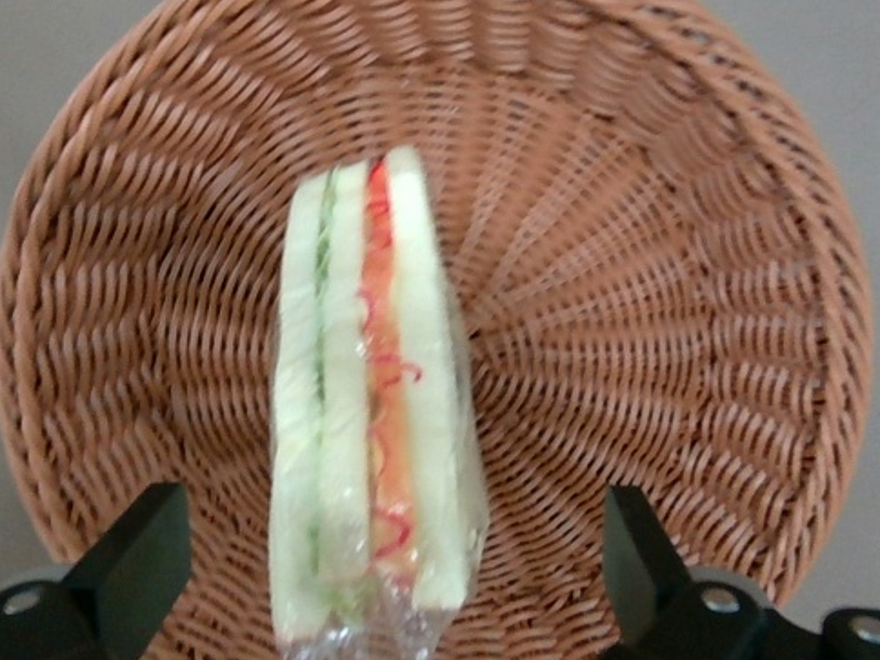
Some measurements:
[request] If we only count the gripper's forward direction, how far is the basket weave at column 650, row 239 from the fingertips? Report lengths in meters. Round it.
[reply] 0.11 m.
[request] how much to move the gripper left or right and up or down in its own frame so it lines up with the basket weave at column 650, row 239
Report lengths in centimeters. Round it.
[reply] 9 cm right / 5 cm up.
